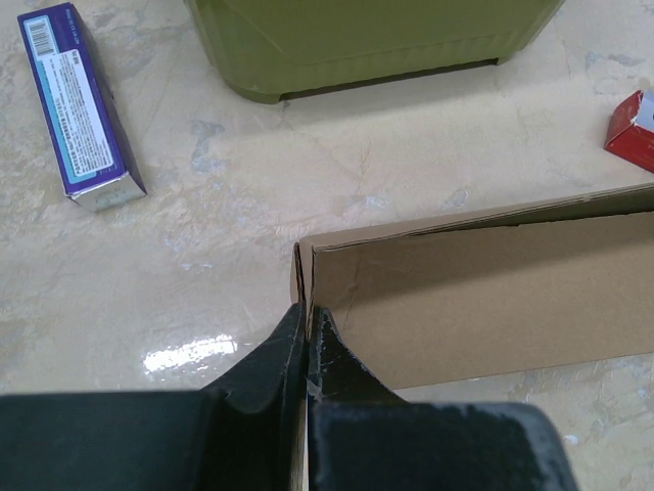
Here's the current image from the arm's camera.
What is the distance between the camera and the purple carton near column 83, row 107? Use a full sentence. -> In camera coordinates, the purple carton near column 83, row 107 has a depth of 32.5 centimeters.
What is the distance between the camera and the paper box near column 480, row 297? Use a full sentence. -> In camera coordinates, the paper box near column 480, row 297 has a depth of 16.5 centimeters.
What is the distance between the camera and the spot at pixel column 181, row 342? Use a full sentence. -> In camera coordinates, the spot at pixel column 181, row 342 has a depth of 31.6 centimeters.
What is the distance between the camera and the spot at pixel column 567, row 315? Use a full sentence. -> In camera coordinates, the spot at pixel column 567, row 315 has a depth of 16.3 centimeters.
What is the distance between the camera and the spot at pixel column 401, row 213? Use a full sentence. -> In camera coordinates, the spot at pixel column 401, row 213 has a depth of 36.4 centimeters.
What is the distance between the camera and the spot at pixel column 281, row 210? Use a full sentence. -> In camera coordinates, the spot at pixel column 281, row 210 has a depth of 35.5 centimeters.
